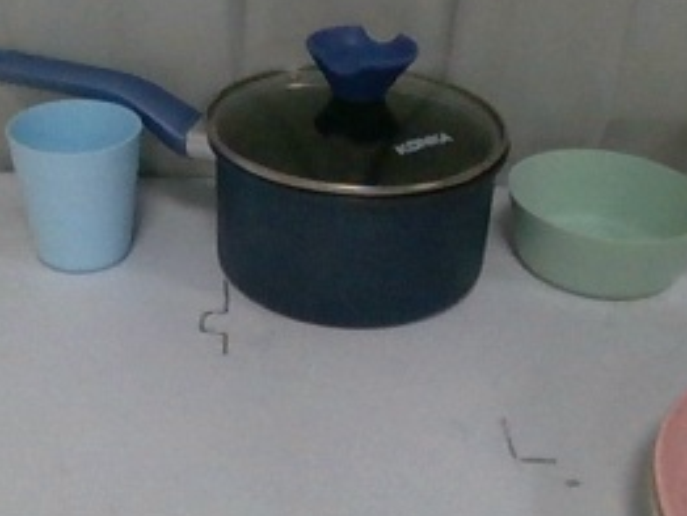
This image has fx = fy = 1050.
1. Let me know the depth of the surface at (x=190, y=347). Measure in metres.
0.557 m
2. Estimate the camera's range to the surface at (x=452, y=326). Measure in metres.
0.591 m
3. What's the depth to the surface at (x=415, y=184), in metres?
0.533 m
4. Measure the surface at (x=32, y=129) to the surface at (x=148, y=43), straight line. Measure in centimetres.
9.2 cm
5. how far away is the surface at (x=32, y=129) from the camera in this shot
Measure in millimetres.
601 mm
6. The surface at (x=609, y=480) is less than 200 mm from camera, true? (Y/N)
N
